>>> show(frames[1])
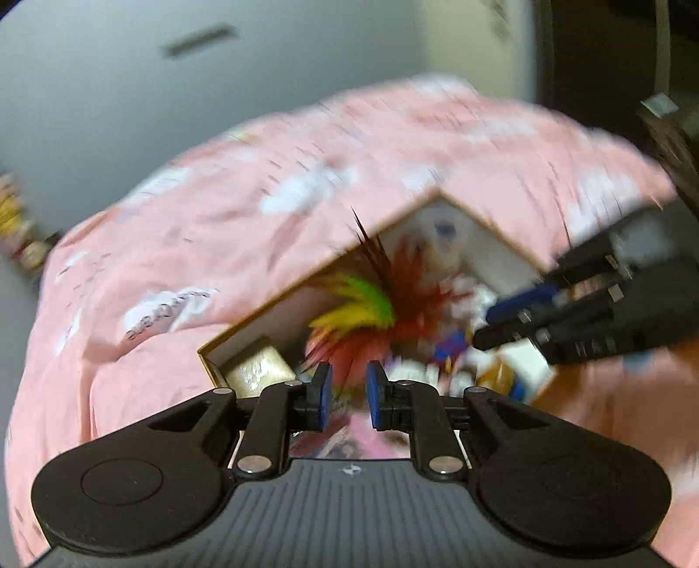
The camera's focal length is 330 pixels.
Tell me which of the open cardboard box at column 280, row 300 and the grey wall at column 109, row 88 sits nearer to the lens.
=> The open cardboard box.
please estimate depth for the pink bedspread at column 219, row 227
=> 52.5 cm.
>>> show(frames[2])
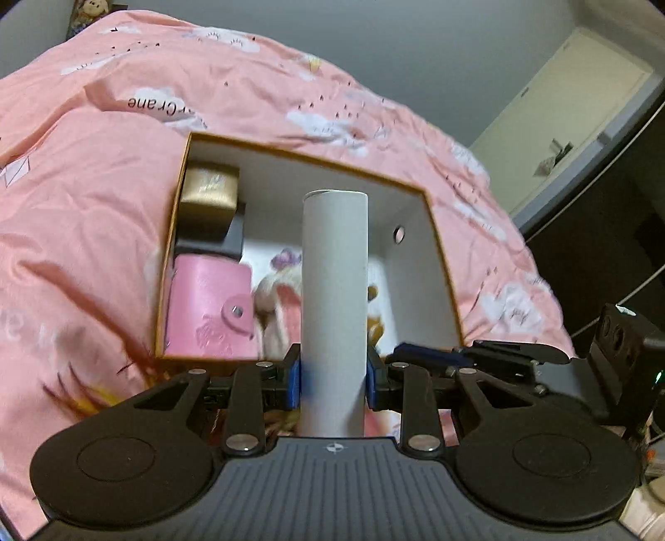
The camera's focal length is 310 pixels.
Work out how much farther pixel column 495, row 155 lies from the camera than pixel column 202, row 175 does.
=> 196.2 cm.
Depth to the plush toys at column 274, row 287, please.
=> 28.0 cm.
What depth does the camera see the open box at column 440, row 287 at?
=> 35.3 cm.
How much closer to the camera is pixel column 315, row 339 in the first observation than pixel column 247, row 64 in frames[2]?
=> 26.8 cm.
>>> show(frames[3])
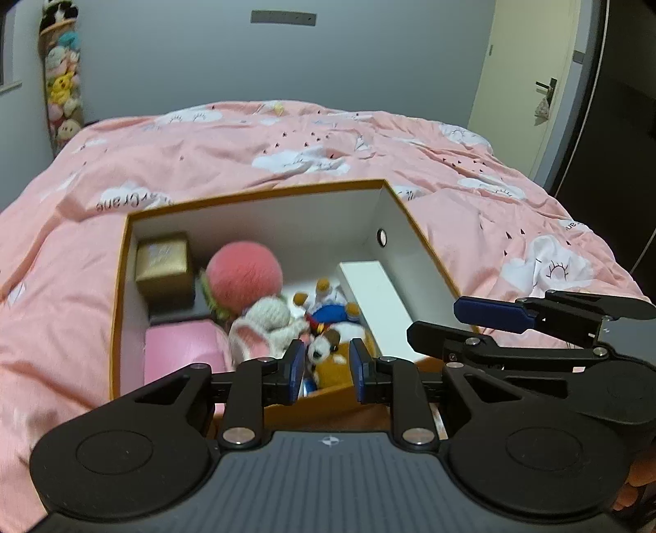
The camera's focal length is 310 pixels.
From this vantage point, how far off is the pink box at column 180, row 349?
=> 24.4 cm.
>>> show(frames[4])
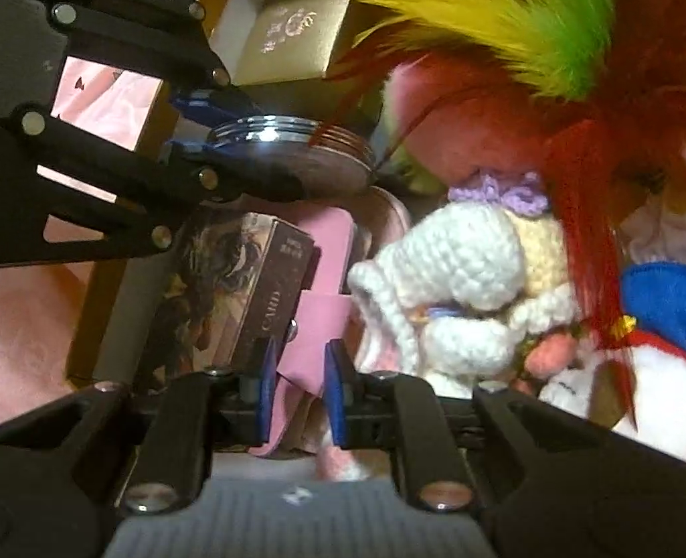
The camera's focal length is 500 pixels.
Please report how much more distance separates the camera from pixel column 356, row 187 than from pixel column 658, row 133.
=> 8.8 cm.
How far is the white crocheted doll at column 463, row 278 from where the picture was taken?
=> 13.4 cm.
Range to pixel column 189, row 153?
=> 15.8 cm.
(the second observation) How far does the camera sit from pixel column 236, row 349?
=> 25.0 cm.
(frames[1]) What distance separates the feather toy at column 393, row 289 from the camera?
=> 30.6 cm.
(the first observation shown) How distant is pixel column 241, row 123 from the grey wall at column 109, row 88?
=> 89.8 cm.
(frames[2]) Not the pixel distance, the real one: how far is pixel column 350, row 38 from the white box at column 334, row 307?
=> 217.1 cm.
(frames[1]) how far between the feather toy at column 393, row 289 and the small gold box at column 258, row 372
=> 14.7 cm.
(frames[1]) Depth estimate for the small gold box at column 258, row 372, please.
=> 27.8 cm.
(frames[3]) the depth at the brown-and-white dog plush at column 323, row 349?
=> 26.7 cm.
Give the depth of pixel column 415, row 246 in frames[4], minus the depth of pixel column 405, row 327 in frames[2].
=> -25.8 cm.
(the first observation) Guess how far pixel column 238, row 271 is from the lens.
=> 47.2 cm.
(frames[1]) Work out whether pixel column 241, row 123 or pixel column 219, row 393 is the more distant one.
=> Pixel column 241, row 123.
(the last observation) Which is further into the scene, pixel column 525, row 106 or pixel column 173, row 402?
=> Pixel column 525, row 106.
